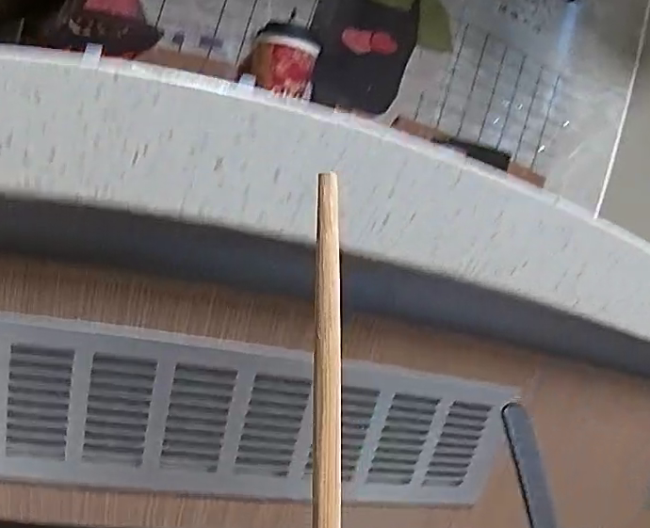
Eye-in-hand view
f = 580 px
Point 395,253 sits 247 mm from the camera.
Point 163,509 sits 258 mm from the camera.
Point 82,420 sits 237 mm from the camera.
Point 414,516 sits 313 mm from the camera.
